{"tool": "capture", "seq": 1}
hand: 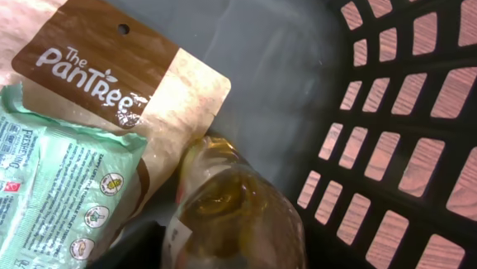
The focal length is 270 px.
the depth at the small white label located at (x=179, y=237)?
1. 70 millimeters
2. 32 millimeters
1.
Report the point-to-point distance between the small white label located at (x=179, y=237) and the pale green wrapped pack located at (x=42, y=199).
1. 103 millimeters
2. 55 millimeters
1.
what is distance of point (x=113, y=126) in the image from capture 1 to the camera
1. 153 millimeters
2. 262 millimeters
1.
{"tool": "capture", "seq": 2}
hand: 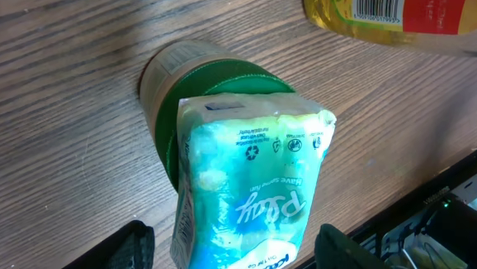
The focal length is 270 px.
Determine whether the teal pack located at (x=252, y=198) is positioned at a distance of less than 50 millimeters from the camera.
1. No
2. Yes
1.
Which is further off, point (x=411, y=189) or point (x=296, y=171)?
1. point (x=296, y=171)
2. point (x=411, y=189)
2.
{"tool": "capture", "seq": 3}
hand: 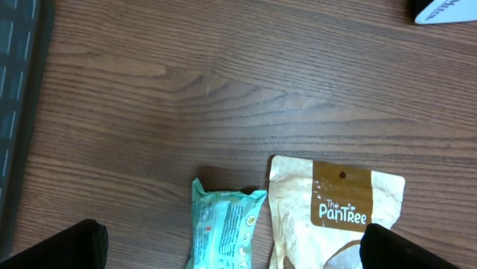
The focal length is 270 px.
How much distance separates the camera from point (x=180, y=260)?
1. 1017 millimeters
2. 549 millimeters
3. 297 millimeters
3.
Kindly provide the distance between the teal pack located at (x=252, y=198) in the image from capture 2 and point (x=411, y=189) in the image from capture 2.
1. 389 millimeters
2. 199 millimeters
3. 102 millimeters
1.
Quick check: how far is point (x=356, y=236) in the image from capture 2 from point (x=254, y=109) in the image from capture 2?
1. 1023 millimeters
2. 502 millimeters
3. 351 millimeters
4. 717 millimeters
3.
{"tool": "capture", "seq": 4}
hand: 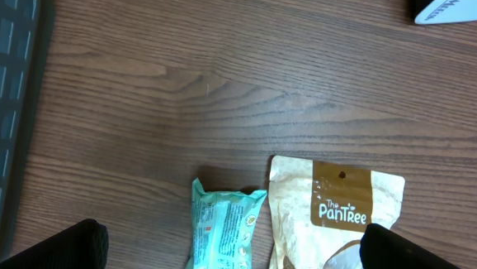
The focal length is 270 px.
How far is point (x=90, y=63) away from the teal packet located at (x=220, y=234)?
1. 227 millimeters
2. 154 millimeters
1.
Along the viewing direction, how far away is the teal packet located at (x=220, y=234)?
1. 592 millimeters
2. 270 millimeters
2.
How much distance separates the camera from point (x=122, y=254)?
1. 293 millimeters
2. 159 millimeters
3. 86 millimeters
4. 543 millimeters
1.
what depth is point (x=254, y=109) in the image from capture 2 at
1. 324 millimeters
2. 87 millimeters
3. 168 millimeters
2.
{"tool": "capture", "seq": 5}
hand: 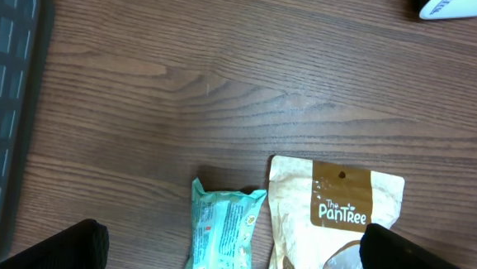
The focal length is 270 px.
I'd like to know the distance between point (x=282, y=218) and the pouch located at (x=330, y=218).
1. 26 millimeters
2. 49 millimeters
2.
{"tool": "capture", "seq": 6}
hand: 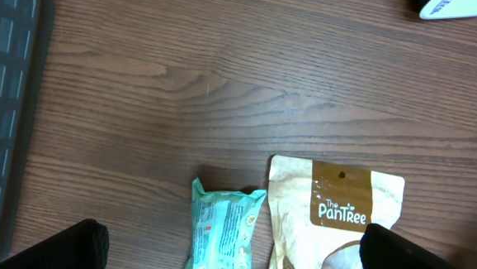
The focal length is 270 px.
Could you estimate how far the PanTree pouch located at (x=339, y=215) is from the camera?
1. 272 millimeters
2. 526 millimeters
1.
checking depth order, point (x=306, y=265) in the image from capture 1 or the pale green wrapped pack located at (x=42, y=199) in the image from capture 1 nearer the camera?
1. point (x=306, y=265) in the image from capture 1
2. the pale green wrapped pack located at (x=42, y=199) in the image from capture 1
1.
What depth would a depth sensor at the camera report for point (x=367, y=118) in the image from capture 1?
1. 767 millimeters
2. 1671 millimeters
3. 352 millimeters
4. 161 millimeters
4.
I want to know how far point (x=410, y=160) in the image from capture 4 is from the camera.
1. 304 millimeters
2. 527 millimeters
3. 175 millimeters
1.
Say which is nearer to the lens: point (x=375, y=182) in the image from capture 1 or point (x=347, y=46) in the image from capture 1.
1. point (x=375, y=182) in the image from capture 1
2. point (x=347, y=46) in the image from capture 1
1.
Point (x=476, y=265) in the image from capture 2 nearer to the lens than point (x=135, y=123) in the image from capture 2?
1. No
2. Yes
1.
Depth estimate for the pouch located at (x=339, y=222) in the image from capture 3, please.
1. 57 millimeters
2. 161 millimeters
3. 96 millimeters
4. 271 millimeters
4.
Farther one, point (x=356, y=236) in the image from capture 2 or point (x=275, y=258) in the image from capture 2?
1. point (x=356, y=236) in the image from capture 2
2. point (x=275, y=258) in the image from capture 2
1.
